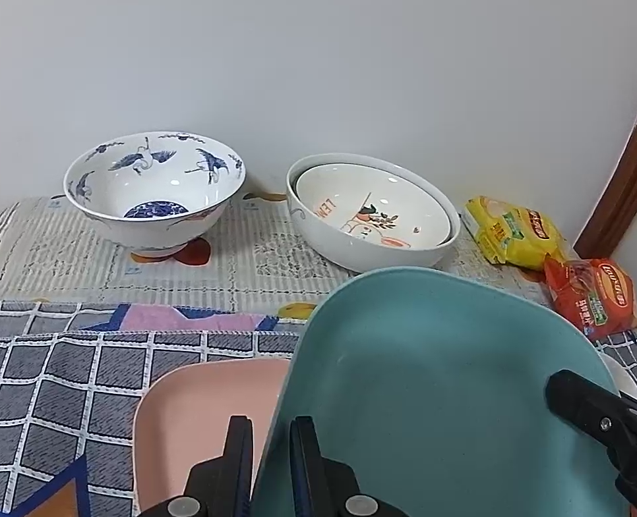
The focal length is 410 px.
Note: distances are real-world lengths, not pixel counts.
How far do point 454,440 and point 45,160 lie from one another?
0.52 metres

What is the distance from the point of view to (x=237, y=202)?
49.3cm

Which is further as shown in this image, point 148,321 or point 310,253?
point 310,253

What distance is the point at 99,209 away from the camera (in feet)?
1.26

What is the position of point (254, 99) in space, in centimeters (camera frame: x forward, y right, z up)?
(45.1, -7.0, 19.0)

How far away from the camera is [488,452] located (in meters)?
0.14

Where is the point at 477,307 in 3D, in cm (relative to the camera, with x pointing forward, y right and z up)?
(15.6, 6.5, -1.8)

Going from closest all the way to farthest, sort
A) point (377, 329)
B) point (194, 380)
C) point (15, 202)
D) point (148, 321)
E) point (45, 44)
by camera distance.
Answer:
point (377, 329) → point (194, 380) → point (148, 321) → point (45, 44) → point (15, 202)

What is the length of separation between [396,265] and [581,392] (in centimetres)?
25.8

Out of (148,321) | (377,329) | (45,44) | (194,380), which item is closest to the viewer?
(377,329)

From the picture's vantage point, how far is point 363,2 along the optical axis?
401 millimetres

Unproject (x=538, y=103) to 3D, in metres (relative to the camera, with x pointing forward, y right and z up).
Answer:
(0.518, 0.334, 0.246)

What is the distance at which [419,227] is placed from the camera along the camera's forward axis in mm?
485

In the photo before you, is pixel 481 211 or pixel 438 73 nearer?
pixel 438 73

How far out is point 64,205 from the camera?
43.1 cm

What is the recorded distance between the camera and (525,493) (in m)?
0.13

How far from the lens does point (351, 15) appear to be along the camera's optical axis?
40.9 centimetres

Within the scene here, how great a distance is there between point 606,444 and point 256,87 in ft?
1.51

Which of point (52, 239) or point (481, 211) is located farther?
point (481, 211)

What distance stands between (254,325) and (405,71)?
0.36 m

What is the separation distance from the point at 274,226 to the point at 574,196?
56.2cm

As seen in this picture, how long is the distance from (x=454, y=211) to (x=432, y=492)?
0.37m

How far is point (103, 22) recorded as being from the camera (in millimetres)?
347
